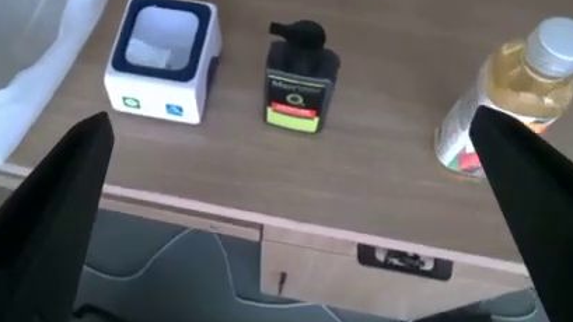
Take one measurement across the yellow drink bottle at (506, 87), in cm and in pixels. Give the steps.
Physical span ≈ 6.8 cm
Edge pixels: (483, 64), (547, 128)
Span in the image = √((547 − 483)² + (128 − 64)²) = 91 px
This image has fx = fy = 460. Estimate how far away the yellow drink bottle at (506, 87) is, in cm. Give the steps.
Distance from the camera = focal length × physical span / span in the image = 460 × 6.8 / 91 = 34.4 cm
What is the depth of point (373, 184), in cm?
44.4
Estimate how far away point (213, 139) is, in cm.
46.4
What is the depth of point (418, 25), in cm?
52.1
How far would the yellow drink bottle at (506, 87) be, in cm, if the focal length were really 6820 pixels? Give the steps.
Distance from the camera = focal length × physical span / span in the image = 6820 × 6.8 / 91 = 509.6 cm
